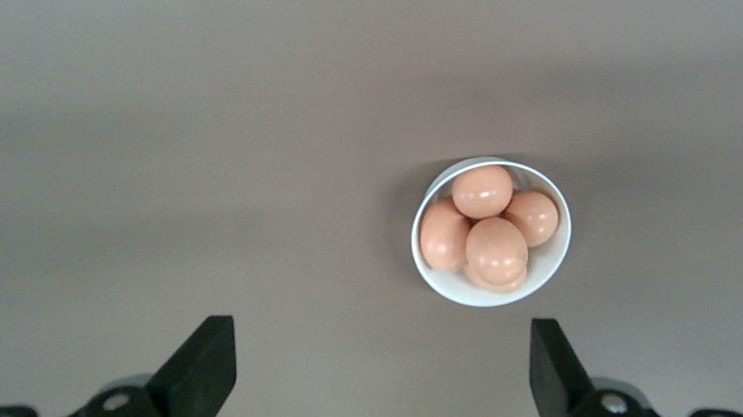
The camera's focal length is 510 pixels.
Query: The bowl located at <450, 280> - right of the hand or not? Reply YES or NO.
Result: YES
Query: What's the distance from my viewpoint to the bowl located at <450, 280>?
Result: The bowl located at <450, 280> has a depth from the camera of 37.9cm.
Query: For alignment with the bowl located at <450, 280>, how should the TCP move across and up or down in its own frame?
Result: In the tool frame, pointing the fingers straight at the bowl located at <450, 280> calls for a shift of 3.5cm right and 6.7cm down.
